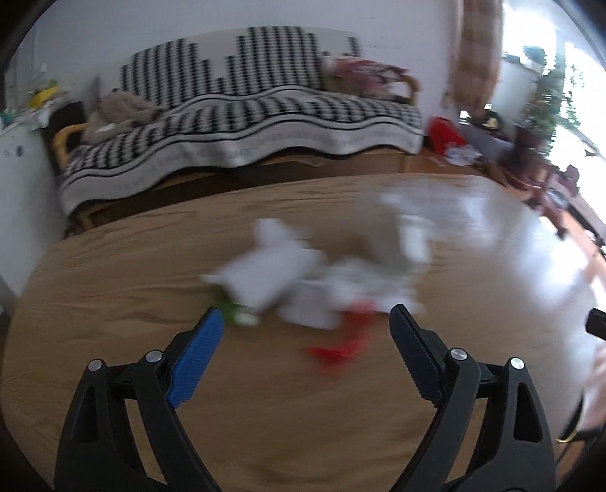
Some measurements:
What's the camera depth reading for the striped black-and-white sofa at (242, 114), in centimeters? It's roughly 72.0 centimeters from the lens.
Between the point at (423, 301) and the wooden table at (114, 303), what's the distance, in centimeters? That's roughly 35.9 centimeters.
